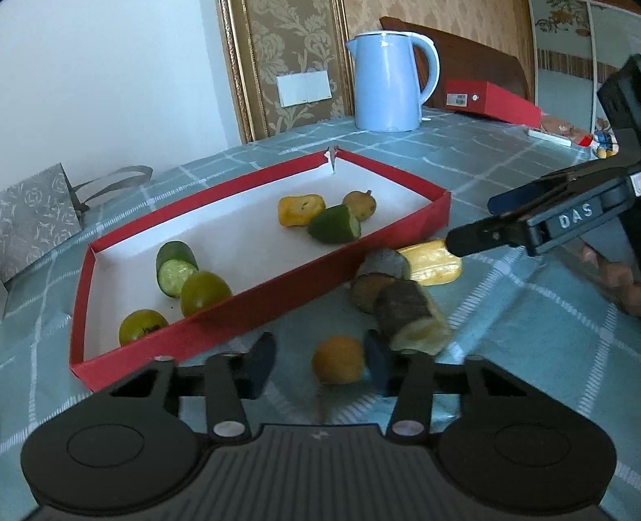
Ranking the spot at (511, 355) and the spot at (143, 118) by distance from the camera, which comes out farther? My answer is the spot at (143, 118).
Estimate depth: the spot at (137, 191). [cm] About 48.1 cm from the camera.
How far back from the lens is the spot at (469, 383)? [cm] Looks like 7.5 cm.
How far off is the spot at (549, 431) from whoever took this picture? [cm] 4.6 cm or so.
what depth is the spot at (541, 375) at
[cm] The depth is 12.8 cm.
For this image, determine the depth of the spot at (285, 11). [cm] Close to 61.4 cm.
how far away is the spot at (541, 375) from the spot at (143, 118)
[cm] Looks like 84.2 cm.
